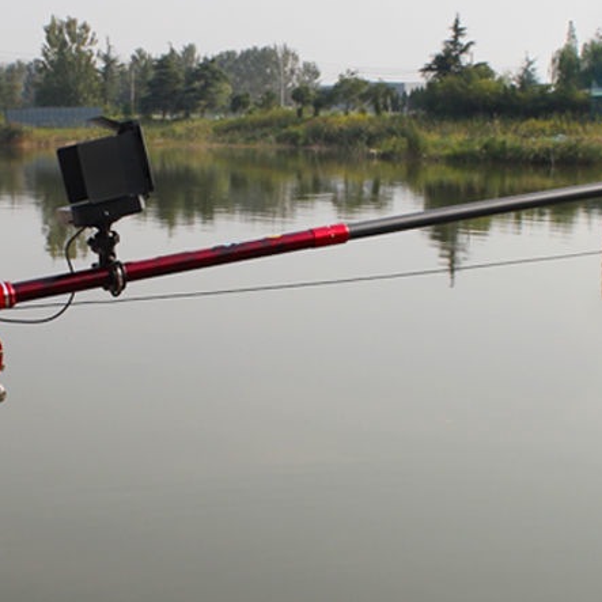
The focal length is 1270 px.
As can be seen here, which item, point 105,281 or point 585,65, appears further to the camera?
point 585,65

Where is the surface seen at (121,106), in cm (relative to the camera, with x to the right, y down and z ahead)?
(-927, -1007, 6532)

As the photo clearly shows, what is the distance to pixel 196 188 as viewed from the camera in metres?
23.1

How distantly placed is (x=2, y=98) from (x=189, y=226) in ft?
168

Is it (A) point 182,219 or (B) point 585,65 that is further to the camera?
(B) point 585,65

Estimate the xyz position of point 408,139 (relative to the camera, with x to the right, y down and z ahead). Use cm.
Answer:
(316, -479, 3792)

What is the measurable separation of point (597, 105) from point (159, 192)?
21.3 metres

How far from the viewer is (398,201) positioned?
20.4 meters

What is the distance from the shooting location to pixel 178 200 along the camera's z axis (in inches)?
790

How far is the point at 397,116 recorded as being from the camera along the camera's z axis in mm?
43224

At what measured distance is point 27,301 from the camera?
179 cm

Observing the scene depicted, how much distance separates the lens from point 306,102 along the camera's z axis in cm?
5149

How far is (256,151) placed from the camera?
4417 cm

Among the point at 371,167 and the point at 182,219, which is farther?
the point at 371,167

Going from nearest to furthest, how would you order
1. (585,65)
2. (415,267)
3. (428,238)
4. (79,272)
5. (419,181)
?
1. (79,272)
2. (415,267)
3. (428,238)
4. (419,181)
5. (585,65)

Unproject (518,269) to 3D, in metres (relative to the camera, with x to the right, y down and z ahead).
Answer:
(2.12, -0.31, 12.67)

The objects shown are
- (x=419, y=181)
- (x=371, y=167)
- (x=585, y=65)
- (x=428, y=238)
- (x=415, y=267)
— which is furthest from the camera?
(x=585, y=65)

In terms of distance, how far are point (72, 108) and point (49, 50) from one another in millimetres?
4415

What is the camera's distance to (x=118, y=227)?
46.0ft

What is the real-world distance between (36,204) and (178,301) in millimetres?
9964

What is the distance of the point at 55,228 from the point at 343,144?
92.9 ft

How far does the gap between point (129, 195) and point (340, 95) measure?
50.6m

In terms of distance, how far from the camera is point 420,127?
40266 millimetres
